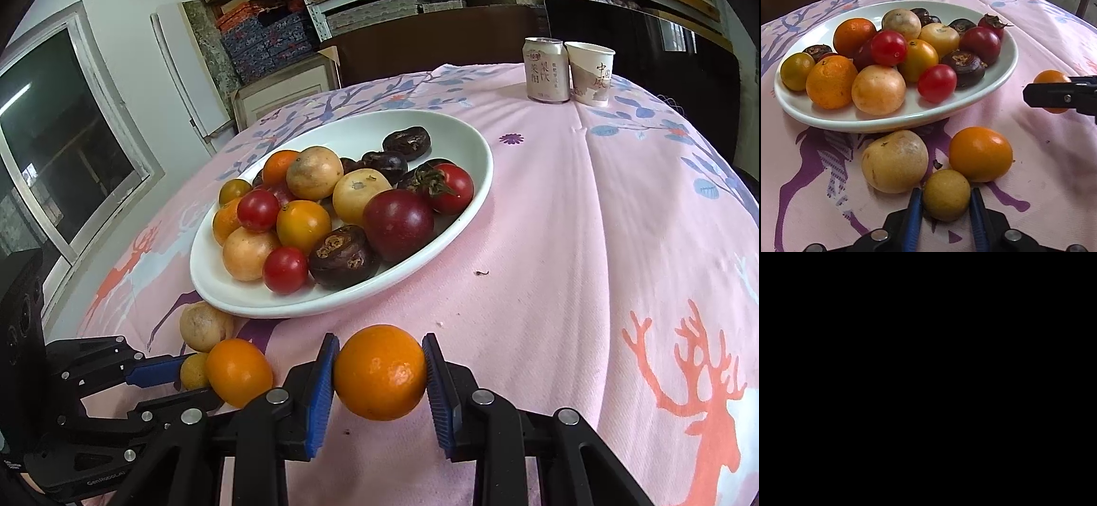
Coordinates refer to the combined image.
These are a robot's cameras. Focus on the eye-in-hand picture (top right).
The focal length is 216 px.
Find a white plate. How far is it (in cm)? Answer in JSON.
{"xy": [809, 106], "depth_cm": 16.5}
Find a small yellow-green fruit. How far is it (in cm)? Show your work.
Location: (946, 199)
Opposite edges: (937, 219), (956, 171)
Size in pixels = √((956 - 937)² + (219 - 171)²) = 52 px
True size ≈ 2.9 cm
Depth = focal length · true size / size in pixels = 216 · 2.9 / 52 = 12.0 cm
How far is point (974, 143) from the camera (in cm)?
12.3
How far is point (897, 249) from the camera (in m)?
0.073
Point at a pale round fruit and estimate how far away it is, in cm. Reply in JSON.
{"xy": [894, 160], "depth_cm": 11.4}
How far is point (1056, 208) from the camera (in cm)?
12.8
